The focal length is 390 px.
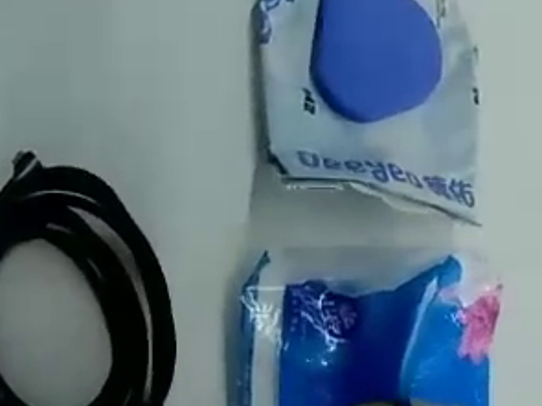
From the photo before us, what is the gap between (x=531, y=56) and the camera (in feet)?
0.823

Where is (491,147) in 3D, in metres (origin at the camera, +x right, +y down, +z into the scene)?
(0.130, -0.036, 0.206)

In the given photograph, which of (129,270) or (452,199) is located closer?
(129,270)

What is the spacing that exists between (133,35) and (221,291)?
0.136 metres

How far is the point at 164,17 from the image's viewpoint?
0.190 metres

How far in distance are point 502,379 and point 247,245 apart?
0.474 feet

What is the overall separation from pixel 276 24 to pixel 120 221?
0.124 m

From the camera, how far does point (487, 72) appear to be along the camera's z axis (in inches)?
9.00

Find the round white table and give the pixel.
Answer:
(85, 24)

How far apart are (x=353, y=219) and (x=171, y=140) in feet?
0.295

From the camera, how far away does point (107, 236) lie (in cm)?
14.9

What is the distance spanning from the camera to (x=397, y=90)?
0.187 meters

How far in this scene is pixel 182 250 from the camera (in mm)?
154

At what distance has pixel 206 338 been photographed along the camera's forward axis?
14.4 centimetres

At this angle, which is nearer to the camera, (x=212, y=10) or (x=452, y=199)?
(x=452, y=199)

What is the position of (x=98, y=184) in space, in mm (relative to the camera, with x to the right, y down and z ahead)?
(-68, -8, 140)

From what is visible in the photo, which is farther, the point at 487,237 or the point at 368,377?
the point at 487,237

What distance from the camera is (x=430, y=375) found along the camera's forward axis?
10.4 cm

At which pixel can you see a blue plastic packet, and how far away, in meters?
(362, 355), 0.114 meters

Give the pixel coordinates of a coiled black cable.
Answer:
(57, 337)

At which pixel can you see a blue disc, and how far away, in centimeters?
(370, 61), 19.0 centimeters
